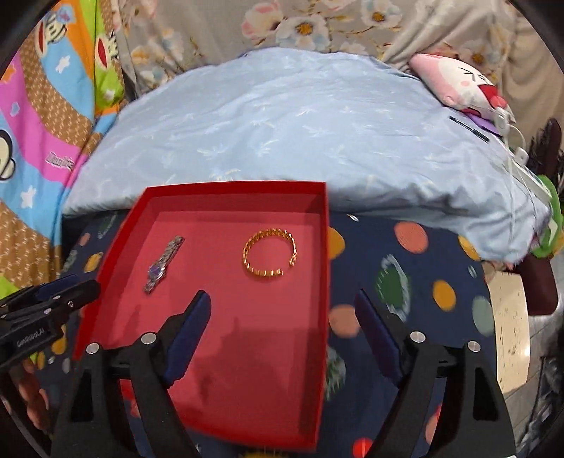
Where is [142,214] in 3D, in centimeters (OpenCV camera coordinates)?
(-19.1, -3.1, 25.3)

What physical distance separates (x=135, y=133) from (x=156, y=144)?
15.3cm

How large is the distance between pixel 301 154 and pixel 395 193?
0.136m

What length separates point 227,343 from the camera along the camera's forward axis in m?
0.180

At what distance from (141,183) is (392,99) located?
0.614 metres

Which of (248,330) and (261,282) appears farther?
(261,282)

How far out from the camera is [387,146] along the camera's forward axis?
29.3 cm

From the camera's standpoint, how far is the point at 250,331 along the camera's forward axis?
0.187m

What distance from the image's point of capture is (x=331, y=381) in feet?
0.506

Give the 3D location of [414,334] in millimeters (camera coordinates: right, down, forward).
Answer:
(53, 39, 70)

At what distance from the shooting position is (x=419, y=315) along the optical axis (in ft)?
0.592

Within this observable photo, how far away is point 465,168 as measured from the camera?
26.8 cm

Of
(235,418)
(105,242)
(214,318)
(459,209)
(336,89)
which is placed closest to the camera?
(235,418)

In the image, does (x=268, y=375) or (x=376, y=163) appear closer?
(x=268, y=375)

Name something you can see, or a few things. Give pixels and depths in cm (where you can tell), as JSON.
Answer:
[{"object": "gold bracelet", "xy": [270, 253]}, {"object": "silver watch", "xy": [163, 265], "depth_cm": 22.7}, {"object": "shallow red tray", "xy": [317, 282]}, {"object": "light blue pillow", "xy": [300, 123], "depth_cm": 34.0}]

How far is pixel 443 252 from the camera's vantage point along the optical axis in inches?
8.71

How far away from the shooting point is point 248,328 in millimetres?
189
